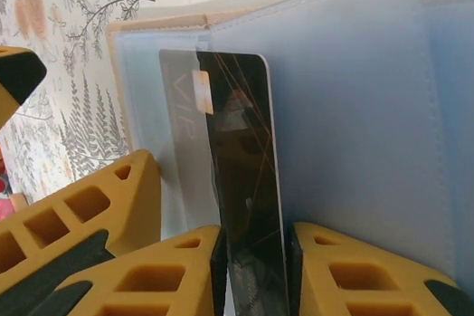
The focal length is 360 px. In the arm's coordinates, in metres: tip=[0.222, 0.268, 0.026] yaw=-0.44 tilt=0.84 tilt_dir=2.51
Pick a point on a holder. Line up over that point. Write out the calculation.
Holder: pixel (363, 103)
Going straight down, the gripper lands at: (257, 241)
Offset right in the image ≈ 0.019 m
Offset up in the image ≈ 0.039 m
Image right, in the arm's axes = (cos(yaw), sin(yaw)) = (cos(-0.44), sin(-0.44)) = (0.905, -0.426)
Image up, in the arm's axes = (-sin(yaw), cos(yaw)) = (0.426, 0.905)
Move = offset right × image right + offset up × image up = 0.019 × (0.905, -0.426) + 0.039 × (0.426, 0.905) = (0.034, 0.027) m
Target = tip + move = (0.222, 0.268) + (0.034, 0.027) = (0.256, 0.295) m
Length of the move = √(0.034² + 0.027²) = 0.043 m
Lined up before the move (within 0.02 m)? 0.043 ≥ 0.02, so no
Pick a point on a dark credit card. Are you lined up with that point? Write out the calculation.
Dark credit card: pixel (245, 167)
Going straight down, the gripper lands at: (257, 241)
Offset right in the image ≈ -0.002 m
Offset up in the image ≈ 0.021 m
Image right, in the arm's axes = (cos(yaw), sin(yaw)) = (cos(-0.44), sin(-0.44)) = (0.905, -0.426)
Image up, in the arm's axes = (-sin(yaw), cos(yaw)) = (0.426, 0.905)
Move = offset right × image right + offset up × image up = -0.002 × (0.905, -0.426) + 0.021 × (0.426, 0.905) = (0.007, 0.020) m
Target = tip + move = (0.222, 0.268) + (0.007, 0.020) = (0.229, 0.288) m
Length of the move = √(0.007² + 0.020²) = 0.021 m
Lined up (within 0.02 m)? 0.021 ≥ 0.02, so no
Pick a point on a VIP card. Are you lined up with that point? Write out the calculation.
VIP card: pixel (180, 130)
Going straight down, the gripper lands at: (257, 241)
Offset right in the image ≈ -0.041 m
Offset up in the image ≈ 0.018 m
Image right, in the arm's axes = (cos(yaw), sin(yaw)) = (cos(-0.44), sin(-0.44)) = (0.905, -0.426)
Image up, in the arm's axes = (-sin(yaw), cos(yaw)) = (0.426, 0.905)
Move = offset right × image right + offset up × image up = -0.041 × (0.905, -0.426) + 0.018 × (0.426, 0.905) = (-0.029, 0.034) m
Target = tip + move = (0.222, 0.268) + (-0.029, 0.034) = (0.193, 0.302) m
Length of the move = √((-0.029)² + 0.034²) = 0.045 m
Lined up (within 0.02 m)? 0.045 ≥ 0.02, so no
